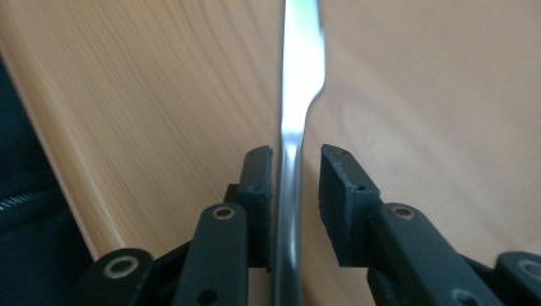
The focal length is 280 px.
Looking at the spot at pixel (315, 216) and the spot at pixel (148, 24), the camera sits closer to the spot at pixel (315, 216).
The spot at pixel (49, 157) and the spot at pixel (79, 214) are 39 mm apart.
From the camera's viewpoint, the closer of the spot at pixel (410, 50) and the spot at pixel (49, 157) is the spot at pixel (410, 50).
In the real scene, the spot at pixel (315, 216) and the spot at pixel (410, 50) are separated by 93 mm, point to point.
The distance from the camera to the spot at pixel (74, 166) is 154 mm.
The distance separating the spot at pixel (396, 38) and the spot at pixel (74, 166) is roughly 185 mm.
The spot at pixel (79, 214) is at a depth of 149 mm.
